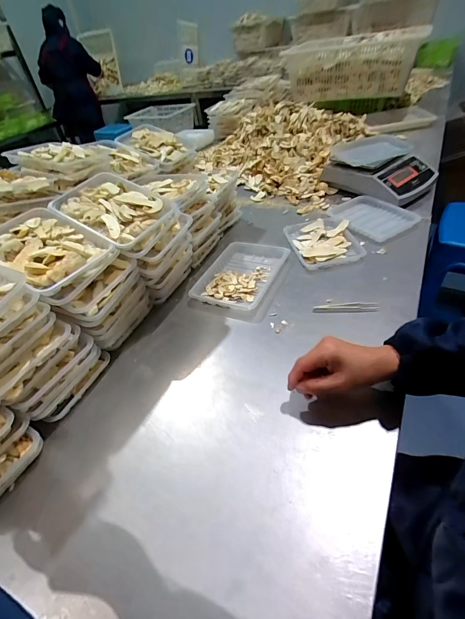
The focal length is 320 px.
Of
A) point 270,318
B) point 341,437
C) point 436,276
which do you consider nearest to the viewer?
point 341,437

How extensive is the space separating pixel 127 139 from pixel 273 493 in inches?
33.31

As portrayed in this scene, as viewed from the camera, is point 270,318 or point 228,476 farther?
point 270,318

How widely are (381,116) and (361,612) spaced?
59.44 inches

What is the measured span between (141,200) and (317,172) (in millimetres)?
640

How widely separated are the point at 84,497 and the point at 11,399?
0.157 metres

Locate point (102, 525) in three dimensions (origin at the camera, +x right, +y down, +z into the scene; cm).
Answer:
(-15.2, 25.3, 37.6)

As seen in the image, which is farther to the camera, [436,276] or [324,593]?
[436,276]

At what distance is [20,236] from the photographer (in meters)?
0.496

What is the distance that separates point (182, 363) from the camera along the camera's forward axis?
1.816 feet

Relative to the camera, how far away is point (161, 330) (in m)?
0.612

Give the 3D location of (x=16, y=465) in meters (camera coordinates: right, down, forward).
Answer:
(-0.288, 0.209, 0.428)

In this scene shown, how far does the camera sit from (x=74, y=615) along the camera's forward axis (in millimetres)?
326

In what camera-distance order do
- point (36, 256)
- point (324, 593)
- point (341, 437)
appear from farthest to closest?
point (36, 256), point (341, 437), point (324, 593)

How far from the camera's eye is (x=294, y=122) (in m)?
1.098

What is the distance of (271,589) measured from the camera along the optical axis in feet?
1.038

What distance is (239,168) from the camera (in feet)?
3.519

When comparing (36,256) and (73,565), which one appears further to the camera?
(36,256)

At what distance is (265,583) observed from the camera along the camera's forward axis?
320 mm

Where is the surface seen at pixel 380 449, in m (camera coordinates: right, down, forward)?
(0.183, 0.173, 0.397)

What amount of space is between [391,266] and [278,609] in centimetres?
57.5

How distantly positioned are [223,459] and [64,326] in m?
0.288

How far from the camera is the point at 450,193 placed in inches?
64.30
